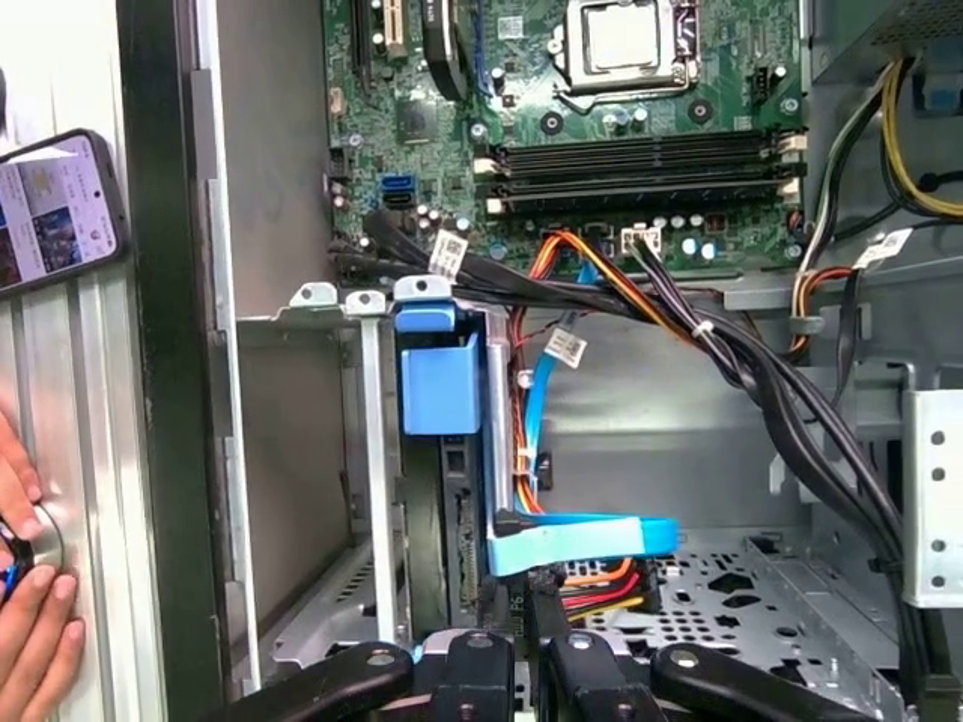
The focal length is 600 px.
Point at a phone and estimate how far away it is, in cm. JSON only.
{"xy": [62, 206], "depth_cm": 34.7}
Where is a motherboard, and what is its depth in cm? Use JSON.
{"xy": [500, 121], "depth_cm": 31.2}
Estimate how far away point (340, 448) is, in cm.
33.3
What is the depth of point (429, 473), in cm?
18.7
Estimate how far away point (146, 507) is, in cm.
36.6
